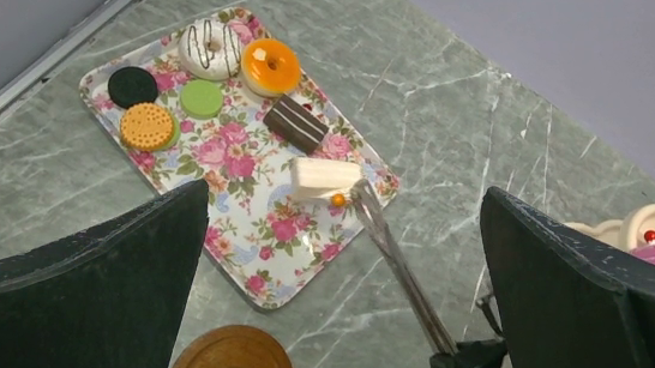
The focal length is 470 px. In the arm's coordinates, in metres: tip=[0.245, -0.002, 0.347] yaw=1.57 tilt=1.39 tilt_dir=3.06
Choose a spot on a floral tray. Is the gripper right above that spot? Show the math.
Floral tray: pixel (271, 243)
Where the gripper would land: (197, 318)
Gap right in the image ≈ 0.059 m
Gap up in the image ≈ 0.074 m
Image right, in the arm's axes = (cos(yaw), sin(yaw)) = (cos(1.57), sin(1.57)) = (0.001, 1.000)
Image up, in the arm's axes = (-sin(yaw), cos(yaw)) = (-1.000, 0.001)
Move = gap right × image right + gap up × image up = 0.059 × (0.001, 1.000) + 0.074 × (-1.000, 0.001) = (-0.074, 0.059) m
Target = tip + move = (0.245, -0.002) + (-0.074, 0.059) = (0.171, 0.057) m
Length of the move = √((-0.074)² + 0.059²) = 0.095 m
Lined up (within 0.02 m)? 0.095 ≥ 0.02, so no
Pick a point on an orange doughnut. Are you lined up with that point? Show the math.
Orange doughnut: pixel (271, 71)
Where the gripper would land: (197, 318)
Gap right in the image ≈ 0.030 m
Gap up in the image ≈ 0.256 m
Image right, in the arm's axes = (cos(yaw), sin(yaw)) = (cos(1.57), sin(1.57)) = (0.001, 1.000)
Image up, in the arm's axes = (-sin(yaw), cos(yaw)) = (-1.000, 0.001)
Move = gap right × image right + gap up × image up = 0.030 × (0.001, 1.000) + 0.256 × (-1.000, 0.001) = (-0.256, 0.030) m
Target = tip + move = (0.245, -0.002) + (-0.256, 0.030) = (-0.011, 0.028) m
Length of the move = √((-0.256)² + 0.030²) = 0.258 m
Lined up (within 0.02 m)? 0.258 ≥ 0.02, so no
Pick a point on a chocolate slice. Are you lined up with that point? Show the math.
Chocolate slice: pixel (287, 119)
Where the gripper would land: (197, 318)
Gap right in the image ≈ 0.055 m
Gap up in the image ≈ 0.204 m
Image right, in the arm's axes = (cos(yaw), sin(yaw)) = (cos(1.57), sin(1.57)) = (0.001, 1.000)
Image up, in the arm's axes = (-sin(yaw), cos(yaw)) = (-1.000, 0.001)
Move = gap right × image right + gap up × image up = 0.055 × (0.001, 1.000) + 0.204 × (-1.000, 0.001) = (-0.204, 0.055) m
Target = tip + move = (0.245, -0.002) + (-0.204, 0.055) = (0.041, 0.053) m
Length of the move = √((-0.204)² + 0.055²) = 0.211 m
Lined up (within 0.02 m)? 0.211 ≥ 0.02, so no
